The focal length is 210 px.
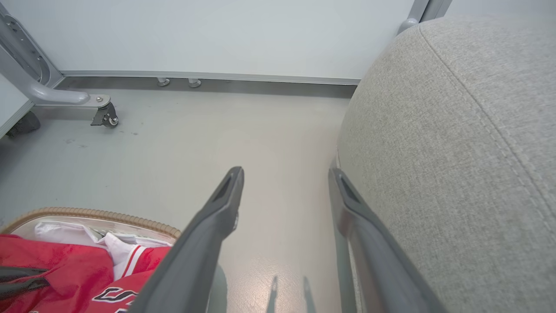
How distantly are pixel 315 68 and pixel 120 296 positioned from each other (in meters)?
0.577

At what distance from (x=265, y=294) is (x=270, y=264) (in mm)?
47

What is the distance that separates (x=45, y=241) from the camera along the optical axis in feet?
0.929

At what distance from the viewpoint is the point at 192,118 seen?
0.595 meters

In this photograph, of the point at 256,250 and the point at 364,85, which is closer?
the point at 364,85

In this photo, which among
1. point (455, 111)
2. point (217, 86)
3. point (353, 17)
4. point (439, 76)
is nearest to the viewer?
point (455, 111)

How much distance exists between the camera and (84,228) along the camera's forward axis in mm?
294

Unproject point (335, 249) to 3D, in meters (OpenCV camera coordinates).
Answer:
(0.108, 0.174, 0.393)

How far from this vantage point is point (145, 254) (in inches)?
11.43

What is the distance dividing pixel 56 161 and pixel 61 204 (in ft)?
0.463

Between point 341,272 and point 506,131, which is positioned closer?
point 506,131

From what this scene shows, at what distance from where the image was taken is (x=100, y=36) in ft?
1.684

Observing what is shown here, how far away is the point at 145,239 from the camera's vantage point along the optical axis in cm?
29.6

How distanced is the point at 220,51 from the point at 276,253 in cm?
48.8

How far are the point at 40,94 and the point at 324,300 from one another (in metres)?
0.792

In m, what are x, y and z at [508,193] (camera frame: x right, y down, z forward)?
(0.132, 0.022, 0.115)

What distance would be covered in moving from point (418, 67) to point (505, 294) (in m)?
0.184

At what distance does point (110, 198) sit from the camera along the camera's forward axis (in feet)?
1.482

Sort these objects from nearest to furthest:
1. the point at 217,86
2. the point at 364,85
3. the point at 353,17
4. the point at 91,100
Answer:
the point at 364,85
the point at 353,17
the point at 91,100
the point at 217,86

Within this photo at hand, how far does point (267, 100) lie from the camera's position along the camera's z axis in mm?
639

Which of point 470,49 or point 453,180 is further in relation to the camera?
point 470,49

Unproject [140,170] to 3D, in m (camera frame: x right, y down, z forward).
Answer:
(-0.320, 0.035, 0.494)

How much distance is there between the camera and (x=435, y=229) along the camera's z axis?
14.3 cm
